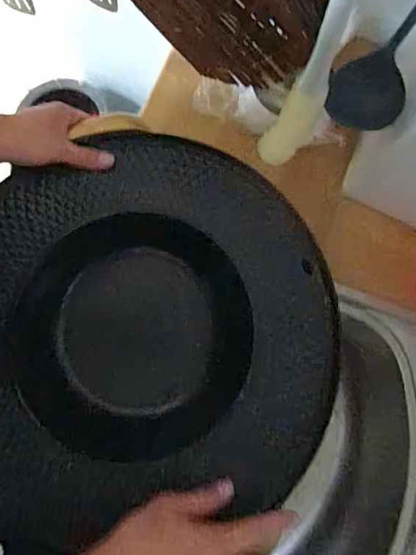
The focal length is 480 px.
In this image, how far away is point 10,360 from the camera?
52.1 cm

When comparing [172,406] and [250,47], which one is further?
[172,406]

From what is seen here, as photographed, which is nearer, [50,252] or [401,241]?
[50,252]

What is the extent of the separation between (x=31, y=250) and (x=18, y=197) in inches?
2.32

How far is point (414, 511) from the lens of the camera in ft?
2.098

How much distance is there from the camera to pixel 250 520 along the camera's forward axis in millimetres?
484

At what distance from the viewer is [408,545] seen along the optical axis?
63.0 cm

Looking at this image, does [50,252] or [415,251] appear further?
[415,251]

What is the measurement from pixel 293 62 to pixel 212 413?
371 millimetres

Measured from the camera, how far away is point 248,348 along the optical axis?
0.543 metres

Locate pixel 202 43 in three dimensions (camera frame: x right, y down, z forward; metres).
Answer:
(-0.005, -0.247, 0.466)

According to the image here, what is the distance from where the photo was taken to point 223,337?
55.2 cm

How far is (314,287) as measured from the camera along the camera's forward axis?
0.533m

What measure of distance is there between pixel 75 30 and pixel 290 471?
36.04 inches

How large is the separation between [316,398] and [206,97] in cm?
39.1

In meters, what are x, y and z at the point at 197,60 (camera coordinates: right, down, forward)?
(-0.011, -0.243, 0.496)

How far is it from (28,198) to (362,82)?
14.64 inches

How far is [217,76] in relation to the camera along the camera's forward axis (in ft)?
1.684

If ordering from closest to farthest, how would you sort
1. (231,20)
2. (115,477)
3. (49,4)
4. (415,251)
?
1. (231,20)
2. (115,477)
3. (415,251)
4. (49,4)

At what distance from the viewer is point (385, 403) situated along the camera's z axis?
90.8 cm

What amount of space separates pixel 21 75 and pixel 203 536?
976 mm

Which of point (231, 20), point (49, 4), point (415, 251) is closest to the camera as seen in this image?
point (231, 20)

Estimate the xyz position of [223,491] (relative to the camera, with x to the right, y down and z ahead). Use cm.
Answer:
(1.6, 18.8, 50.1)
